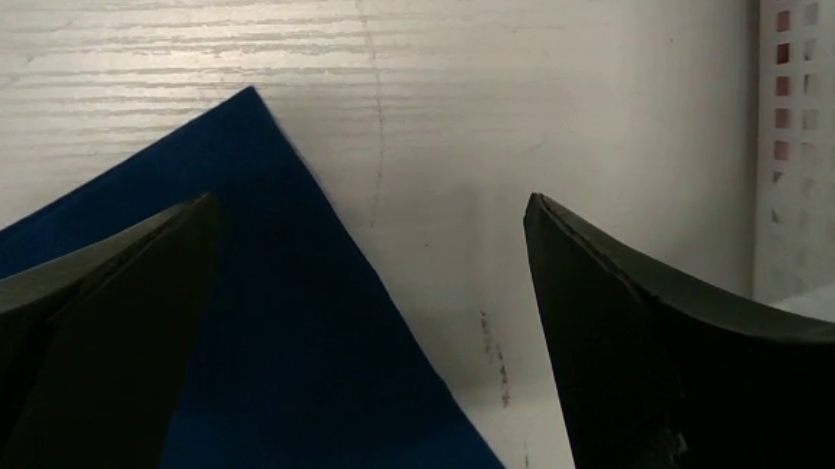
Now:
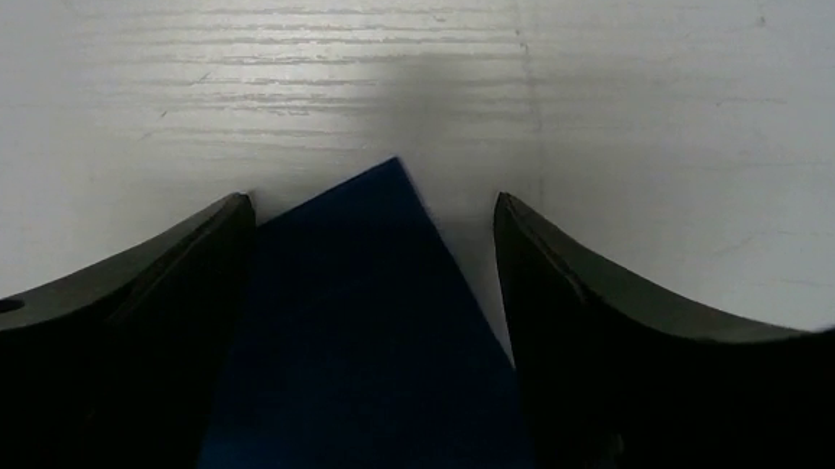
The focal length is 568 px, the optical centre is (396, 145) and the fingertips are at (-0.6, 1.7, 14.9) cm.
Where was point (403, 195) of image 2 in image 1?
[264, 126]
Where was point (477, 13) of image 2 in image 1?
out of view
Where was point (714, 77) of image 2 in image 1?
[509, 9]
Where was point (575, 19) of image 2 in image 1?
out of view
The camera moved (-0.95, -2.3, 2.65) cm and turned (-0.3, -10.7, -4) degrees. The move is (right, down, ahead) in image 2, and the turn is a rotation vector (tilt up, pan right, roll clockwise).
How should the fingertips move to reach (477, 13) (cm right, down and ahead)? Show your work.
In image 1: out of view, so can't triangulate
Estimated depth ≈ 14.4 cm
Right of the camera = (x - centre x) × depth / focal length = (477 - 396) × 14.4 / 568 = 2.1 cm
Down from the camera = (y - centre y) × depth / focal length = (13 - 145) × 14.4 / 568 = -3.3 cm
Offset = (right, down, depth) - fingertips = (2.1, -3.3, 14.4) - (-0.6, 1.7, 14.9) = (2.7, -5.0, -0.5) cm
Between the fingers? no
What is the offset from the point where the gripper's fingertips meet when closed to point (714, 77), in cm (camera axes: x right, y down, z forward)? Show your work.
In image 1: (509, 9)
Lens distortion: small
With the camera's turn undone = (509, 9) rotated by (0.3, 10.7, 4) degrees = (635, 10)
Disparity in x = 635 - 714 = -79 px
Pixels from centre = 635 - 396 = 239 px
Depth = (focal length × move right - pixels from centre × move ahead) / disparity = (568 × (-0.95) - 239 × 2.65) / (-79) = (-539.6 - 633.35) / (-79) = -1172.95 / (-79) = 14.8 cm
Right of the camera = (x - centre x) × depth / focal length = (714 - 396) × 14.8 / 568 = 8.3 cm
Down from the camera = (y - centre y) × depth / focal length = (77 - 145) × 14.8 / 568 = -1.8 cm
Offset = (right, down, depth) - fingertips = (8.3, -1.8, 14.8) - (-0.6, 1.7, 14.9) = (8.9, -3.5, -0.1) cm
Between the fingers? no
